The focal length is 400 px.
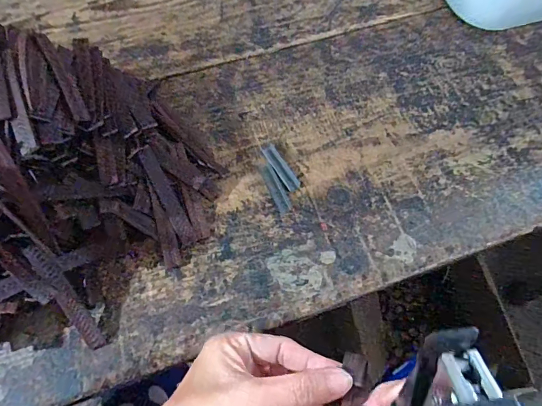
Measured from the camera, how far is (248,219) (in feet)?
1.169

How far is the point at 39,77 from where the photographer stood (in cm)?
30.2

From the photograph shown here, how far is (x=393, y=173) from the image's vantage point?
37.6 centimetres

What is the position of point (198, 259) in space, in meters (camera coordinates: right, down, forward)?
(-0.062, 0.048, 0.341)

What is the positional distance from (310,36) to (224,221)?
24.7 cm

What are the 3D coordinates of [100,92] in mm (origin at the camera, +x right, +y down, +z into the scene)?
(-144, -94, 341)

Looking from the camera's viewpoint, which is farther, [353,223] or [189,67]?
[189,67]

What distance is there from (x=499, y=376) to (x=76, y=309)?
3.125 feet

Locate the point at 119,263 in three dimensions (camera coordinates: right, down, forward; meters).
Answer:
(-0.124, 0.050, 0.330)

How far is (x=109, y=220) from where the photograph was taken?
326mm

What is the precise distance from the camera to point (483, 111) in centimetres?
40.7

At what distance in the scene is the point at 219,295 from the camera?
329mm

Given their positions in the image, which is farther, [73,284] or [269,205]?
[269,205]

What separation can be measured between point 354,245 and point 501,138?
0.193m

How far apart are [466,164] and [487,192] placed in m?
0.033

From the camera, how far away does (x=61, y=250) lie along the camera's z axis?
30.8 centimetres

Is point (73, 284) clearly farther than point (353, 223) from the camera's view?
No

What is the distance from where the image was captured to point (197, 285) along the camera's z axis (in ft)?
1.091

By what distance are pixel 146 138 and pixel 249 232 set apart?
12.1 centimetres

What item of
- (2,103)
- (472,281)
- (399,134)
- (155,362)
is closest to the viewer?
(2,103)

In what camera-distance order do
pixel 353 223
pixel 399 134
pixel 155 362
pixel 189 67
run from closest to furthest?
1. pixel 155 362
2. pixel 353 223
3. pixel 399 134
4. pixel 189 67

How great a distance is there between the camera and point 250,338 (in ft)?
0.865

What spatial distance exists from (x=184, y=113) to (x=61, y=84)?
118 millimetres
